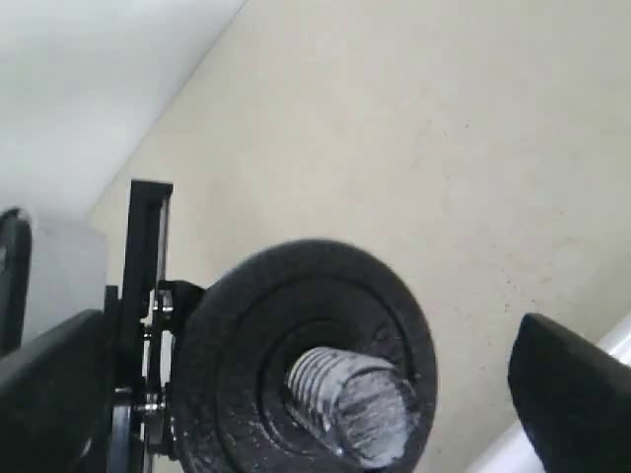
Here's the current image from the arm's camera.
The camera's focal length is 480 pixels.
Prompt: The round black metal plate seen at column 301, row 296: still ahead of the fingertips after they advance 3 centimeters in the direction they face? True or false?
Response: false

